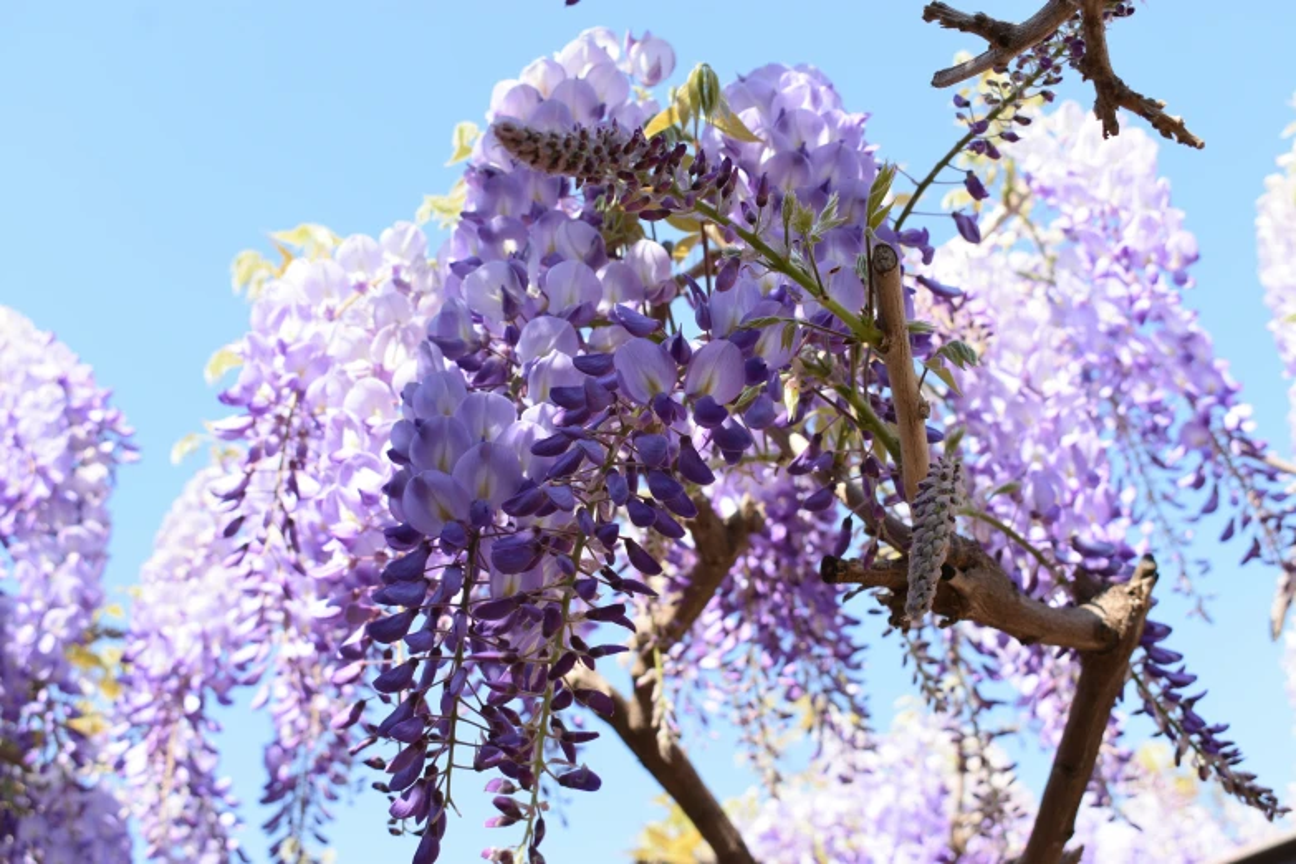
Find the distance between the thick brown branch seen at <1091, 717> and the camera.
About 628 mm.
